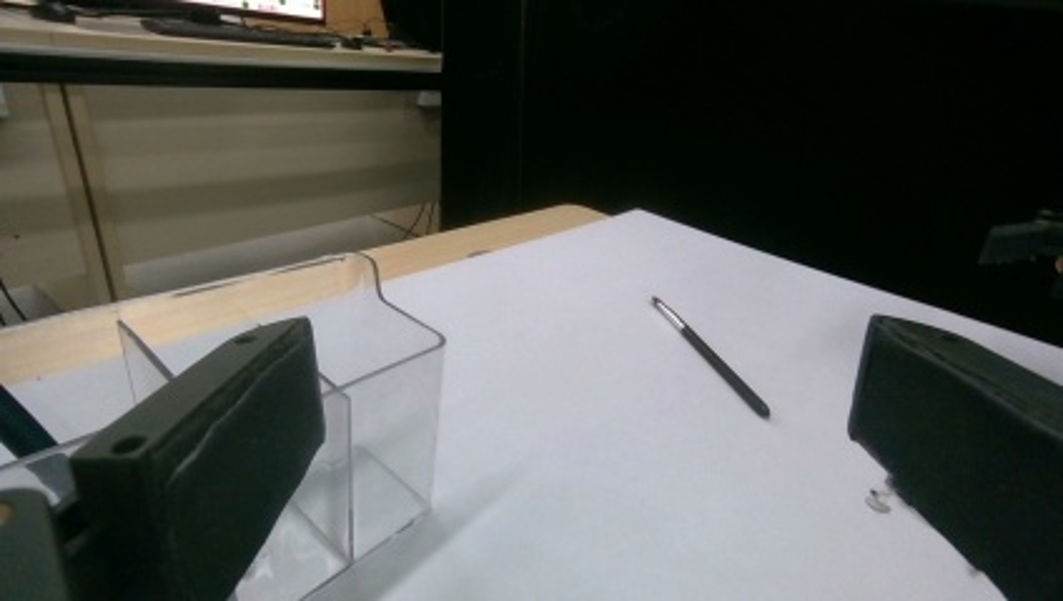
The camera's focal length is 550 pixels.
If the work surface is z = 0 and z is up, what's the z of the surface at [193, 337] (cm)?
9 cm
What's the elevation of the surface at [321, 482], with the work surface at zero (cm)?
5 cm
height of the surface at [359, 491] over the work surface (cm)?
4 cm
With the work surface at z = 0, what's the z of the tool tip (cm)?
14 cm
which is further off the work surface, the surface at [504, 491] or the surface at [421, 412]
The surface at [421, 412]
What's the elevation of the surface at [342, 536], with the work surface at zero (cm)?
2 cm
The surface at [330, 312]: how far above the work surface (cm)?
8 cm
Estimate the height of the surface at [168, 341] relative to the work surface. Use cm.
9 cm
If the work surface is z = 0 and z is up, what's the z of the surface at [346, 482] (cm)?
5 cm
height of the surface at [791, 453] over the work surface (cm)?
0 cm
